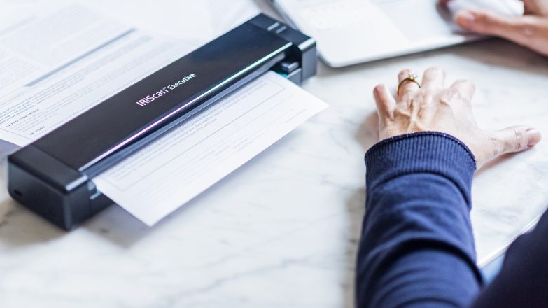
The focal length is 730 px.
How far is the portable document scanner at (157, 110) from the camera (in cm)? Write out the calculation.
Endpoints: (19, 203), (310, 37)
Physical span: about 32.2 cm
Span in pixels = sqrt((310 - 19)^2 + (203 - 37)^2) = 335 px
Distance from the camera = focal length * physical span / span in pixels = 730 * 32.2 / 335 = 70.2 cm
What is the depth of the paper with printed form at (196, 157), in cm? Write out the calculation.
Endpoints: (118, 206), (304, 89)
Physical span: about 21.1 cm
Span in pixels = sqrt((304 - 118)^2 + (206 - 89)^2) = 220 px
Distance from the camera = focal length * physical span / span in pixels = 730 * 21.1 / 220 = 70.0 cm
